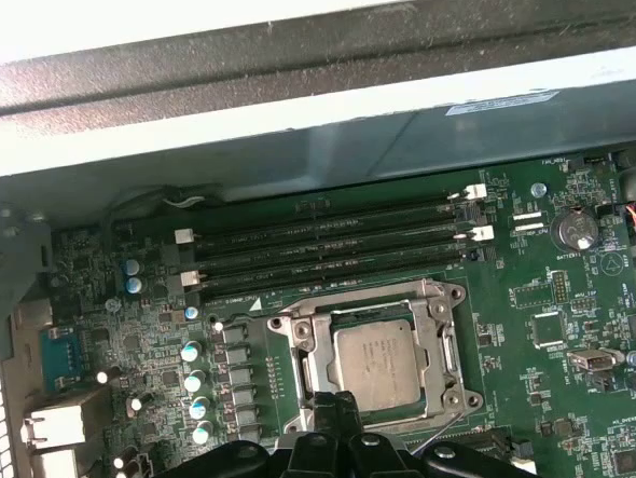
**Question:** Point (x=248, y=301) or point (x=122, y=55), which one's closer?
1. point (x=248, y=301)
2. point (x=122, y=55)
**Answer:** 2

**Question:** Quick check: how far is point (x=503, y=78) from point (x=248, y=301)?
1. 0.17 meters
2. 0.25 meters
3. 0.36 meters
**Answer:** 1

**Question:** Where along the depth axis is point (x=115, y=55), counting from the camera?
1. 0.04 meters
2. 0.07 meters
3. 0.02 meters
**Answer:** 2

**Question:** point (x=503, y=78) further than 0.04 meters from cam
1. No
2. Yes
**Answer:** 2

**Question:** Guess how far point (x=304, y=352) is from the lens.
1. 0.11 meters
2. 0.42 meters
3. 0.22 meters
4. 0.83 meters
**Answer:** 3

**Question:** depth from camera for point (x=249, y=114)
1. 0.13 meters
2. 0.07 meters
**Answer:** 2

